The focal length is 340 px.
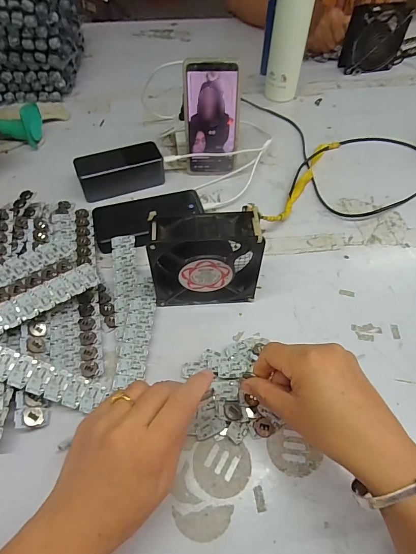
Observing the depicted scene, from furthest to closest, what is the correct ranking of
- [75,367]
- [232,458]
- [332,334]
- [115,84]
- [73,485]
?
[115,84]
[332,334]
[75,367]
[232,458]
[73,485]

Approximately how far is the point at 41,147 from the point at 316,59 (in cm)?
67.1

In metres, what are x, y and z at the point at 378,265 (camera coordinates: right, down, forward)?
(0.232, -0.016, 0.468)

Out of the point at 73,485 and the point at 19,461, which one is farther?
the point at 19,461

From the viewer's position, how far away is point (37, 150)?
0.614 meters

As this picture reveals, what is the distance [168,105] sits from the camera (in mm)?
734

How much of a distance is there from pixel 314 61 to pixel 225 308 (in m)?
0.733

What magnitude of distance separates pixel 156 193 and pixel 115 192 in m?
0.064

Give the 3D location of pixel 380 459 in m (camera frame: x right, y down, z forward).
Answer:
(0.116, 0.123, 0.230)

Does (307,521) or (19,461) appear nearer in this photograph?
(307,521)

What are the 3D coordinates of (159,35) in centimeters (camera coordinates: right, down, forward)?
(-12.7, -63.7, 90.6)

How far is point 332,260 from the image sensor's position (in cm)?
47.3

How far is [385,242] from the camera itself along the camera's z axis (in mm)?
497

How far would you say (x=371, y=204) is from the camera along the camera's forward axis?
0.542 metres

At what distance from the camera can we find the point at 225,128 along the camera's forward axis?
532mm

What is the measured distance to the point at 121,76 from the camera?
2.570 feet

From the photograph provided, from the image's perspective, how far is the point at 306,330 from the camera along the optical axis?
0.412 m

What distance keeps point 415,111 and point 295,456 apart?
0.718 m

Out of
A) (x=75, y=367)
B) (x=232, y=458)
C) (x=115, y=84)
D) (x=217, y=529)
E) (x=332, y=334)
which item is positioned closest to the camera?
(x=217, y=529)

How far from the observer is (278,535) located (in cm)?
29.5

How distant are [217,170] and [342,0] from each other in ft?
2.583

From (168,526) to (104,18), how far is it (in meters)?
1.816

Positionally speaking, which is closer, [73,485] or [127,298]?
[73,485]
